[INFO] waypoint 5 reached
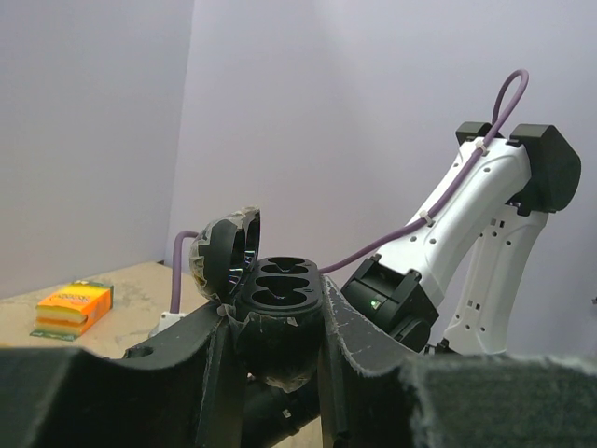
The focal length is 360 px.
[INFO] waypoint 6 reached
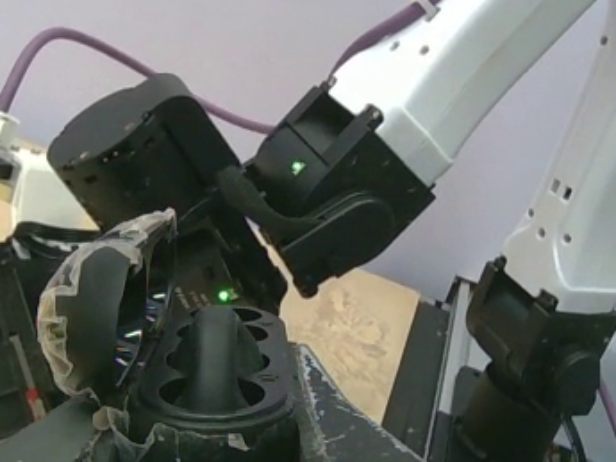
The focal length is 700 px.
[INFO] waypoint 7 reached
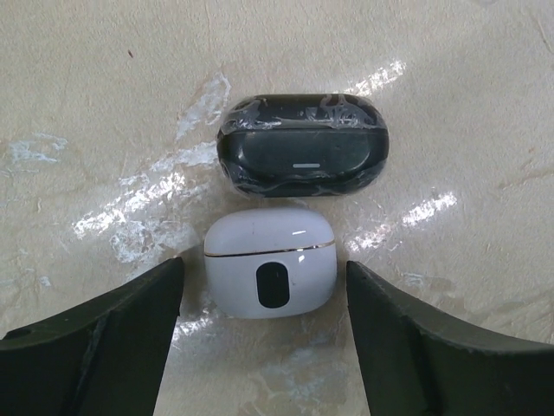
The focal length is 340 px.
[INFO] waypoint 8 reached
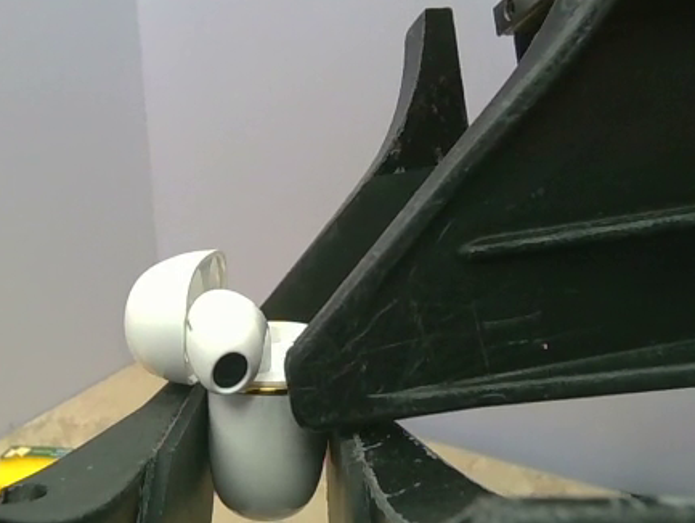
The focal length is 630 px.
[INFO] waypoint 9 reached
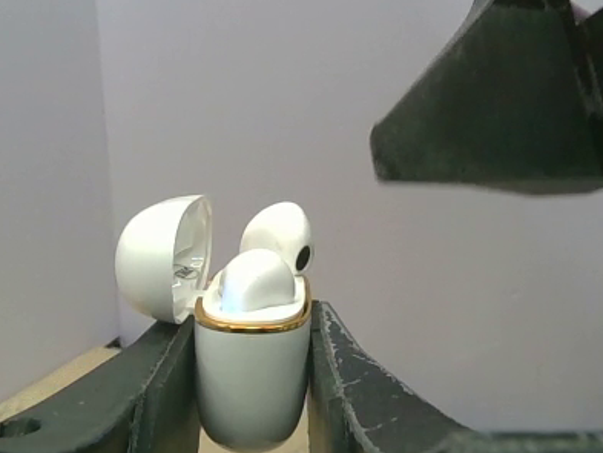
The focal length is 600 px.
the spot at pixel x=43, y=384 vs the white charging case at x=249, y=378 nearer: the white charging case at x=249, y=378
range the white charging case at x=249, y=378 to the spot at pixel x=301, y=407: 15mm
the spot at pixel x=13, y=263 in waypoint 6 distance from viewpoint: 334mm
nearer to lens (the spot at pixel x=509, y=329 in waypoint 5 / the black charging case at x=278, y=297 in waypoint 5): the black charging case at x=278, y=297 in waypoint 5
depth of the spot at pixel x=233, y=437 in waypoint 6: 91mm
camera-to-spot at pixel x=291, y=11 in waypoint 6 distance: 744mm
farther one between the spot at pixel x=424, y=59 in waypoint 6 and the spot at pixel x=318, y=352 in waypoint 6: the spot at pixel x=318, y=352 in waypoint 6
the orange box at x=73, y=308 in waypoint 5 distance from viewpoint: 583mm
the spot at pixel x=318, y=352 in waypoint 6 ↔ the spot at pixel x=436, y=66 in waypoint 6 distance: 330mm
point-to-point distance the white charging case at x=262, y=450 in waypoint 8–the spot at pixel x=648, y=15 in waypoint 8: 90mm
